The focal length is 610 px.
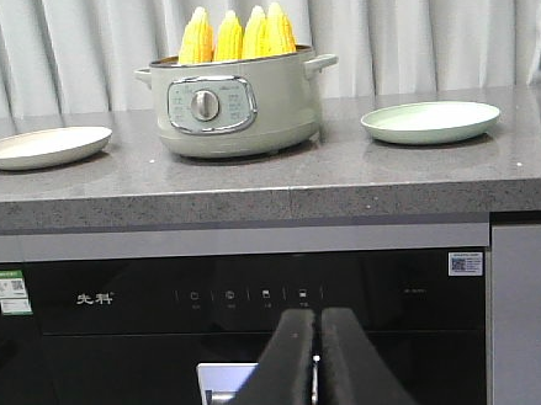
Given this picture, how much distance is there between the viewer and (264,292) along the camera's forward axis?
801 mm

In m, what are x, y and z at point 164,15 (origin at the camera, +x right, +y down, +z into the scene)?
(-0.231, -0.411, 1.371)

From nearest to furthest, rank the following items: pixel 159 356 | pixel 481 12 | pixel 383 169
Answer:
1. pixel 383 169
2. pixel 159 356
3. pixel 481 12

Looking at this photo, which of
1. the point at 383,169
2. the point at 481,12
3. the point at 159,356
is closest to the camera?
the point at 383,169

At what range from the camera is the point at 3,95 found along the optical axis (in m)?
1.47

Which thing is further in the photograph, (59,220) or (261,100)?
(261,100)

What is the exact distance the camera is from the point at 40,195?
0.80 metres

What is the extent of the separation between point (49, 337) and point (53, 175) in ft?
0.73

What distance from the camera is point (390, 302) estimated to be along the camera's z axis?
0.78m

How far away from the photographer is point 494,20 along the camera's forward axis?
1.25 meters

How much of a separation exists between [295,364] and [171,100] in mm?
820

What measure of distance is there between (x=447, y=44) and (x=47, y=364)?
0.98 metres

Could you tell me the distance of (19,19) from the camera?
1.38 m

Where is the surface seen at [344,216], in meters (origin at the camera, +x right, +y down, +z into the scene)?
(0.089, 0.017, 0.733)

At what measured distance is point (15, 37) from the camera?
139.8 cm

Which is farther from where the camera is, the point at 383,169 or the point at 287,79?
the point at 287,79

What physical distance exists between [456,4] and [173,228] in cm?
82.5

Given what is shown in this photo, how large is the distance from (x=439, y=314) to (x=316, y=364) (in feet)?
2.43

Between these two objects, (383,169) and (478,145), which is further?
(478,145)

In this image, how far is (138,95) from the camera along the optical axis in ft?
4.74

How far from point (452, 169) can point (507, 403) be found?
33.1cm

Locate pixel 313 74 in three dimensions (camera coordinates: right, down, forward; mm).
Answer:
(64, -191, 909)

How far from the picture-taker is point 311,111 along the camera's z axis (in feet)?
2.98
